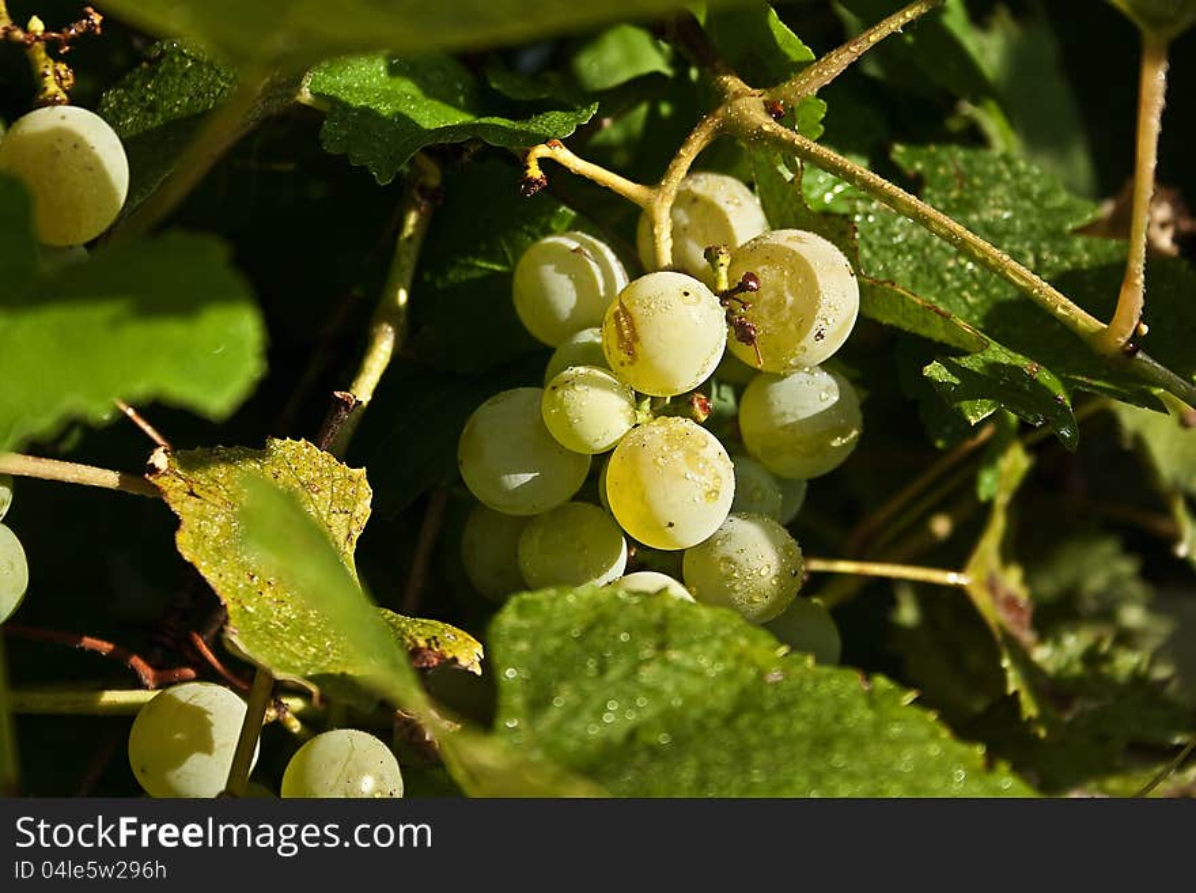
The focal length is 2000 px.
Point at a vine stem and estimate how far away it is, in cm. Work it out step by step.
Pixel: (1142, 193)
Endpoints: (1123, 348), (1155, 36)
Span in pixels = √((1155 − 1123)² + (348 − 36)²) = 314 px
Physical span ≈ 3.5 cm
Depth = focal length × physical span ÷ span in pixels = 2000 × 3.5 ÷ 314 = 22.3 cm
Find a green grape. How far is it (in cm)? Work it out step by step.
Pixel: (795, 299)
Endpoints: (791, 371), (798, 230)
Span in pixels = √((798 − 791)² + (371 − 230)²) = 141 px
Physical span ≈ 1.6 cm
Depth = focal length × physical span ÷ span in pixels = 2000 × 1.6 ÷ 141 = 22.7 cm
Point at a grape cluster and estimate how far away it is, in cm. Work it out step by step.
Pixel: (662, 413)
Endpoints: (503, 597), (788, 230)
Span in pixels = √((788 − 503)² + (597 − 230)²) = 465 px
Physical span ≈ 5.4 cm
Depth = focal length × physical span ÷ span in pixels = 2000 × 5.4 ÷ 465 = 23.2 cm
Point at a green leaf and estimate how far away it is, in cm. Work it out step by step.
Pixel: (710, 707)
Endpoints: (494, 654), (1028, 789)
Span in pixels = √((1028 − 494)² + (789 − 654)²) = 551 px
Physical span ≈ 5.6 cm
Depth = focal length × physical span ÷ span in pixels = 2000 × 5.6 ÷ 551 = 20.3 cm
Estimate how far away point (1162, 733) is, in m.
0.296
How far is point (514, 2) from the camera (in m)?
0.169
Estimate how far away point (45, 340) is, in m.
0.186
